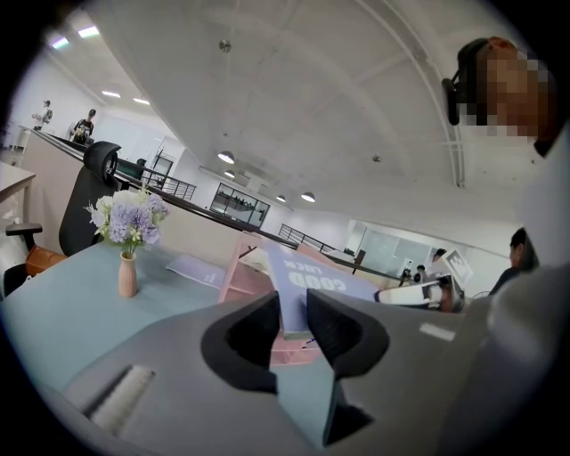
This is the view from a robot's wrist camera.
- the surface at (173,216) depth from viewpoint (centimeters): 56
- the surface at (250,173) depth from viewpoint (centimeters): 606
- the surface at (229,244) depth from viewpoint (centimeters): 70
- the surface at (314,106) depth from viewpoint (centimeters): 216
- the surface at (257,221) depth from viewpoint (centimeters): 677
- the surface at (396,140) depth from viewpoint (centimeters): 203
